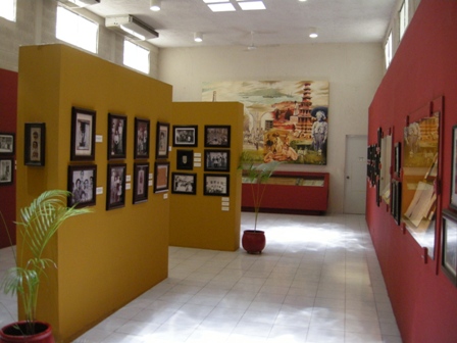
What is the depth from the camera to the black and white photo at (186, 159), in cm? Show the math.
Opposite edges: (185, 149), (185, 170)
True span across the view ~ 33.0 cm
Span in pixels = 170 - 149 = 21 px
Focal length ~ 460 px
Distance from the camera = focal length * true span / span in pixels = 460 * 33.0 / 21 = 722.9 cm
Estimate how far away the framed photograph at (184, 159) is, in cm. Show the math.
Opposite edges: (185, 149), (185, 170)
True span across the view ~ 33.0 cm
Span in pixels = 170 - 149 = 21 px
Distance from the camera = focal length * true span / span in pixels = 460 * 33.0 / 21 = 722.9 cm
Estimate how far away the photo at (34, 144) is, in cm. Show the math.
Opposite edges: (35, 123), (34, 165)
True span across the view ~ 34.4 cm
Span in pixels = sqrt((35 - 34)**2 + (165 - 123)**2) = 42 px
Distance from the camera = focal length * true span / span in pixels = 460 * 34.4 / 42 = 376.8 cm
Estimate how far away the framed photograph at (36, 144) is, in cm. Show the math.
Opposite edges: (34, 122), (34, 166)
True span across the view ~ 34.6 cm
Span in pixels = 166 - 122 = 44 px
Distance from the camera = focal length * true span / span in pixels = 460 * 34.6 / 44 = 361.7 cm
